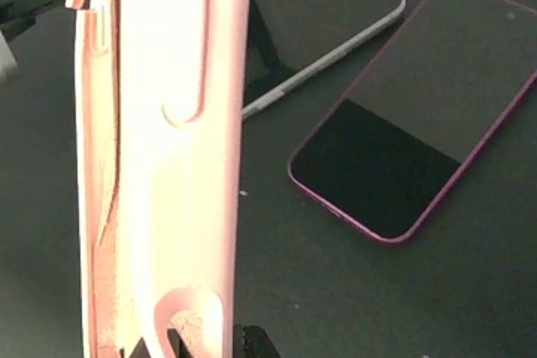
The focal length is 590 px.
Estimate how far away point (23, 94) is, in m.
0.390
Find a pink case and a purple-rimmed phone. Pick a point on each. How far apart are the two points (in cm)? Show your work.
Pink case: at (161, 64), depth ≈ 6.2 cm
Purple-rimmed phone: at (431, 111), depth ≈ 29.2 cm
Offset in the image plane ≈ 12.7 cm
Depth offset = 29.2 - 6.2 = 23.0 cm
Straight-line distance = √(offset in the image plane² + depth offset²) = √(12.7² + 23.0²) = 26.3 cm
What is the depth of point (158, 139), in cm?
6.3
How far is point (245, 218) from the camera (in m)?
0.302
